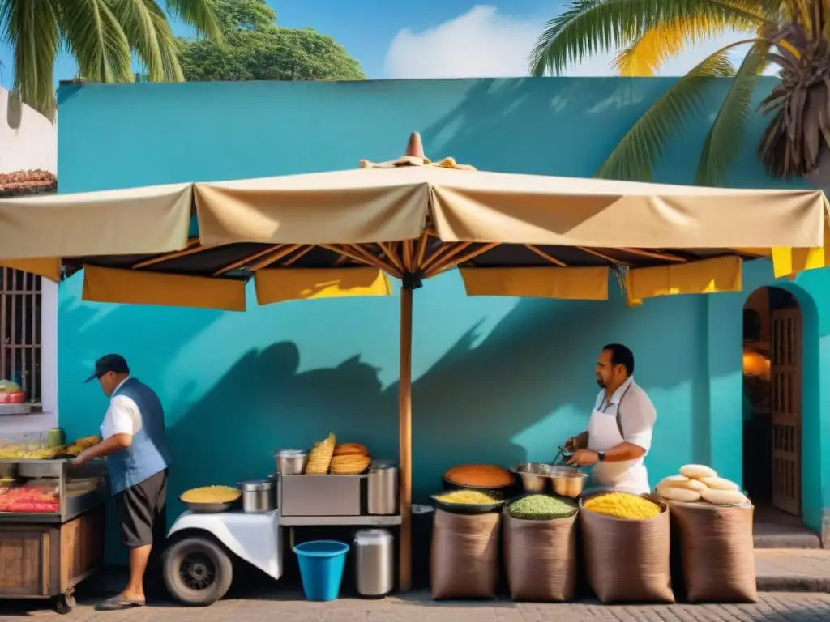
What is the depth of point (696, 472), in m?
5.34
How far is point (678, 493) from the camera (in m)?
5.18
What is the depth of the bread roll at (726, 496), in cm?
505.9
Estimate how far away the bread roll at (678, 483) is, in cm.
528.9
